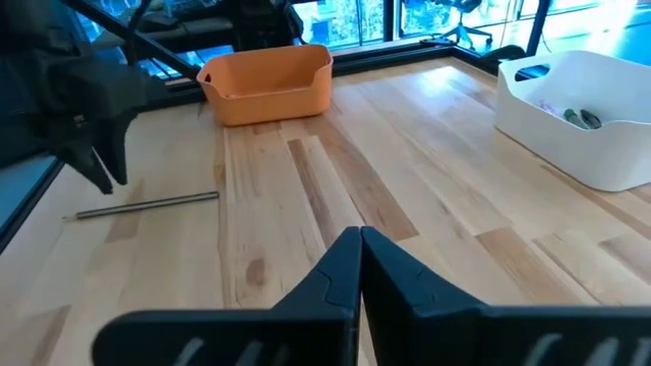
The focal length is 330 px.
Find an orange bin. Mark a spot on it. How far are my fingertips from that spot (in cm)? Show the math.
Where the fingertips would meet: pixel (363, 239), depth ≈ 10.9 cm
Orange bin: pixel (272, 97), depth ≈ 49.4 cm
Ahead = object depth - fingertip depth = 49.4 - 10.9 = 38.5 cm
Right of the fingertips ≈ -9.9 cm
Down from the fingertips ≈ -14.7 cm
Total distance = √(ahead² + right² + down²) = √(38.5² + (-9.9)² + (-14.7)²) = 42.4 cm
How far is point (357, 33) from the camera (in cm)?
319.8
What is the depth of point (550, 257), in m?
0.277
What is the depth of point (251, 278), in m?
0.285
